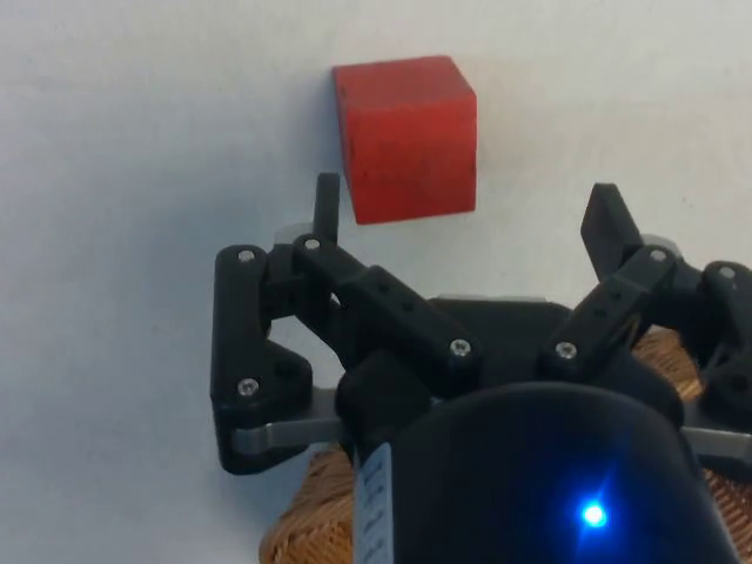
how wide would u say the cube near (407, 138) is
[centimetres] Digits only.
4.9
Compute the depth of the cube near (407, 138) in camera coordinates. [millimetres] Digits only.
259
